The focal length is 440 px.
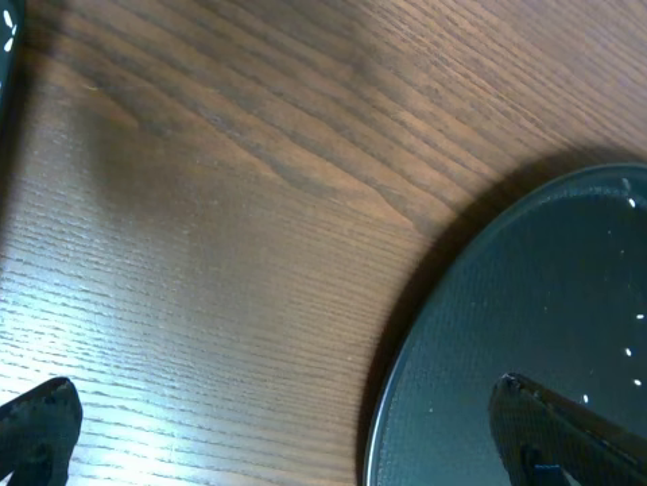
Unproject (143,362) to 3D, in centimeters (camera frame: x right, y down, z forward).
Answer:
(-8.9, 5.9, 20.9)

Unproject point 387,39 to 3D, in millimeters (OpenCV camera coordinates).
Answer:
(34, -110, 240)

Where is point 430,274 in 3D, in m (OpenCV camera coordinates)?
(0.065, 0.019, 0.274)

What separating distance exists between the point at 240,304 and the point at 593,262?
0.254 metres

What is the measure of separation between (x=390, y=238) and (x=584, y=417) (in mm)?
186

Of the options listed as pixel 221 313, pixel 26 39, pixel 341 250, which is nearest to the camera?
pixel 26 39

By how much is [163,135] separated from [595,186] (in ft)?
0.920

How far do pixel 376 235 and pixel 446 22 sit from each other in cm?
12.7

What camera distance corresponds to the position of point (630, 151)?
1.089 feet

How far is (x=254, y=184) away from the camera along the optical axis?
0.721ft

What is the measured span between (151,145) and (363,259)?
128mm

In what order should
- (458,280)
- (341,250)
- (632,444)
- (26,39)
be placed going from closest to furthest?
1. (632,444)
2. (26,39)
3. (341,250)
4. (458,280)

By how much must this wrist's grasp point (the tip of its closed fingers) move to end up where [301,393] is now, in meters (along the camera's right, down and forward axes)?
(-0.004, 0.051, 0.153)

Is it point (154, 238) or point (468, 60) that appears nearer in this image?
point (154, 238)

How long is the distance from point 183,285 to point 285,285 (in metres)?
0.053

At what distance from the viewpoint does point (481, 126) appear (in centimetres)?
27.4

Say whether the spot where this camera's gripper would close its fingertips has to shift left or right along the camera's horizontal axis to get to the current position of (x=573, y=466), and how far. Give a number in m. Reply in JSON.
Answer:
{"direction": "right", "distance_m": 0.050}

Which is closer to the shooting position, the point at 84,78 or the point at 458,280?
the point at 84,78

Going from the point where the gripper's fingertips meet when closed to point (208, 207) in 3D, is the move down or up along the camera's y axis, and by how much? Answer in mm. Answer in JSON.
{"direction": "up", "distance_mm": 51}

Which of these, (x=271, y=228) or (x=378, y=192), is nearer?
(x=271, y=228)

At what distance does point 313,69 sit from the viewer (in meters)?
0.225

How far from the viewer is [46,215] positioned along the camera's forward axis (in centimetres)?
18.2

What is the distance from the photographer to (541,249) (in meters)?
0.300

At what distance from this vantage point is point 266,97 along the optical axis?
8.52 inches

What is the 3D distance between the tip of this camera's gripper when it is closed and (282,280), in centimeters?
14.0

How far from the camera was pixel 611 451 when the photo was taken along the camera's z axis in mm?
66

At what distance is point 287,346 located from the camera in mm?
240
